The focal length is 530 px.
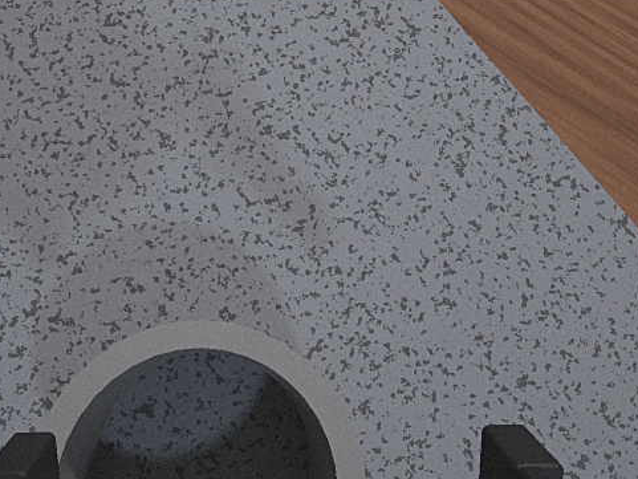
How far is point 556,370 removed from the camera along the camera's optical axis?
0.214 metres

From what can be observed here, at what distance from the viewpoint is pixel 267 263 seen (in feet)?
0.670

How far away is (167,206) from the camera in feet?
0.664

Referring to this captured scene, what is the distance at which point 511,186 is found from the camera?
230 mm

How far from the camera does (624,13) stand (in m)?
0.260

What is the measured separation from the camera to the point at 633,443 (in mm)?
213

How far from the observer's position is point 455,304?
214mm

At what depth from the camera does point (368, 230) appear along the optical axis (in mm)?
214

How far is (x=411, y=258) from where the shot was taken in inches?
8.46

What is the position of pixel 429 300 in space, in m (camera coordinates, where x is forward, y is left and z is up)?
(0.212, -0.042, -0.024)
